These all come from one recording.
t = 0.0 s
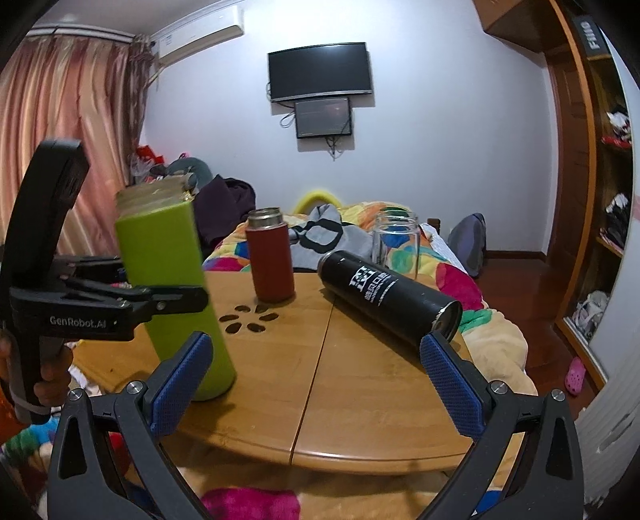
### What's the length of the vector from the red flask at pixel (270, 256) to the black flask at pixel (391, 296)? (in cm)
~16.5 centimetres

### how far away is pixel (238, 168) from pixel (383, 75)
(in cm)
~135.6 centimetres

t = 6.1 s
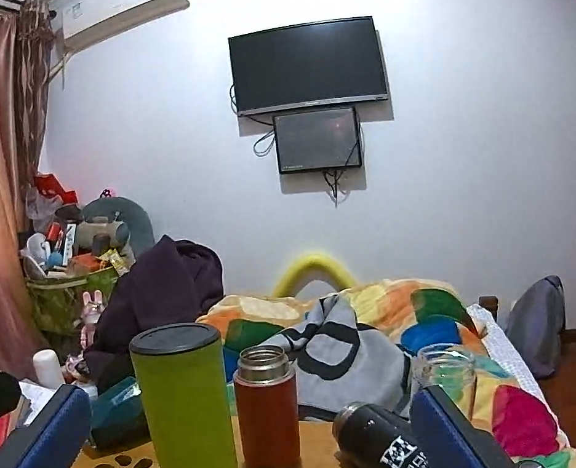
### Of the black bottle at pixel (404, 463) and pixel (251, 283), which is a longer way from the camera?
Pixel (251, 283)

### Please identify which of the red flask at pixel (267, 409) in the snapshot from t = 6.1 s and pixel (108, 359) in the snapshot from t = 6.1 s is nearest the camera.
The red flask at pixel (267, 409) in the snapshot from t = 6.1 s

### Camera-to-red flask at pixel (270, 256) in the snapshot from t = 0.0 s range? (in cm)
~32.6 centimetres

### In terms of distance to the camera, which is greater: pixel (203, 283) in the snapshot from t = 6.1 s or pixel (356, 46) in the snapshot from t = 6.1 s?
Pixel (356, 46) in the snapshot from t = 6.1 s

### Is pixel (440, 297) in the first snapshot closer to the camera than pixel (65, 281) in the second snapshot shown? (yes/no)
Yes

